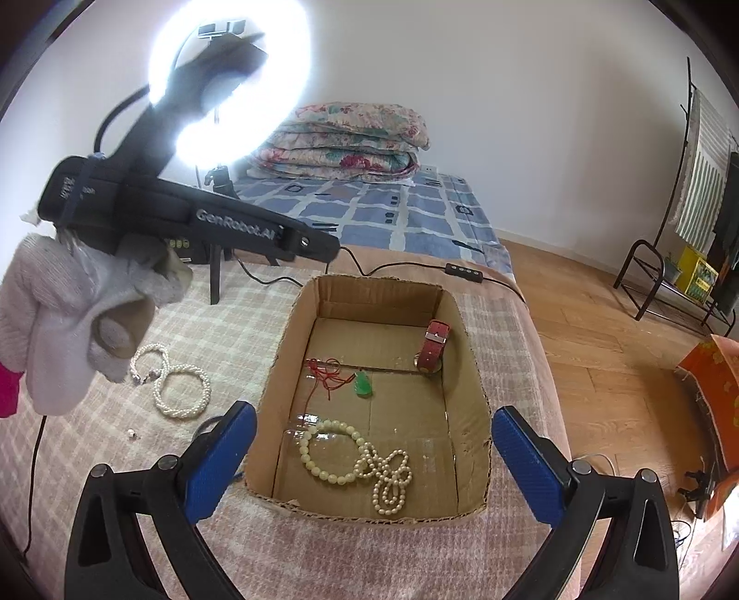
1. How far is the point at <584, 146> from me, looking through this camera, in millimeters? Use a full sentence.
From the viewpoint of this photo, the point at <584, 146> is 1022 mm away.
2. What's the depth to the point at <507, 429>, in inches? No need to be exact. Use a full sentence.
The point at <507, 429> has a depth from the camera of 4 in.
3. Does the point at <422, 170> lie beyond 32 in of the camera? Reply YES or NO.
YES
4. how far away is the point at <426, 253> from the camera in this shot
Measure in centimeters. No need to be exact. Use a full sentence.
The point at <426, 253> lies at roughly 57 cm from the camera.
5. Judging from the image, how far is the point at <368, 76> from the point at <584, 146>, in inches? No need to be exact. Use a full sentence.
Taking depth into account, the point at <368, 76> and the point at <584, 146> are 49 in apart.
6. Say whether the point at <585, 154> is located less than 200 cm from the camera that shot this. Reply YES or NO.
YES
